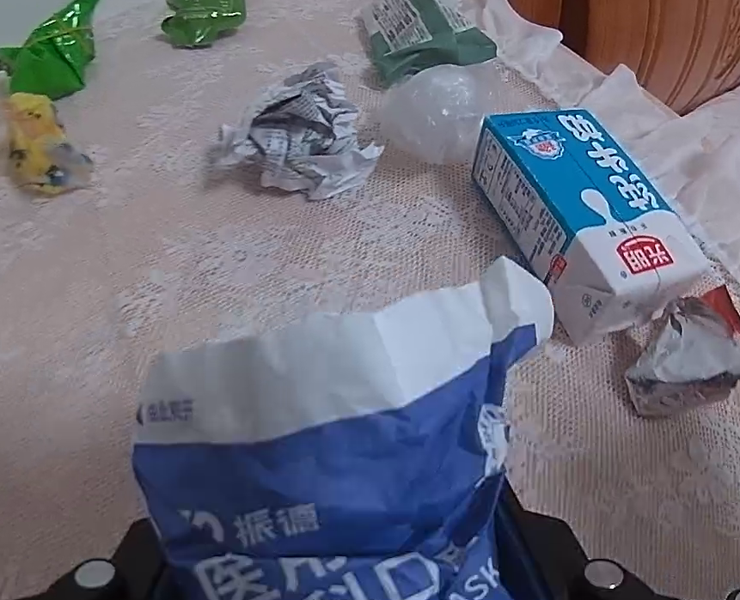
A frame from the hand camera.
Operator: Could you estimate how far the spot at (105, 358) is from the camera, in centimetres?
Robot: 19.3cm.
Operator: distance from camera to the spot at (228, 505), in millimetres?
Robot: The spot at (228, 505) sits about 70mm away.
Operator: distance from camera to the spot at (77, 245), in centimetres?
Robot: Depth: 22.2cm.
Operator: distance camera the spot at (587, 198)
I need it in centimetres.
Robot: The camera is 20.3cm from the spot at (587, 198).
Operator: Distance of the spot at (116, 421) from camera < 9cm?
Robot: nope
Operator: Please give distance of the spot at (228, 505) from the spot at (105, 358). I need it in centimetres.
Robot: Somewhere around 15.0cm.
